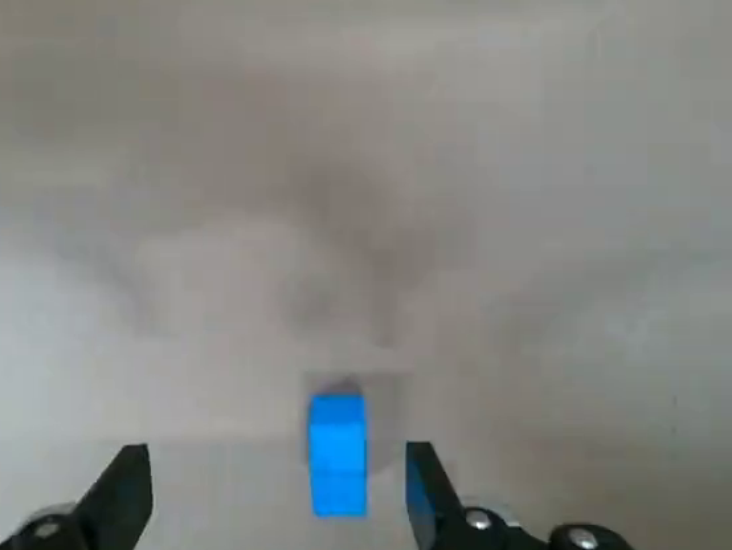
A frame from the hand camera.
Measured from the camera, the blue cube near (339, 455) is 0.170 m away.
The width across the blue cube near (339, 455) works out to 0.019 m.
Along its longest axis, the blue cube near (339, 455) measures 0.041 m.
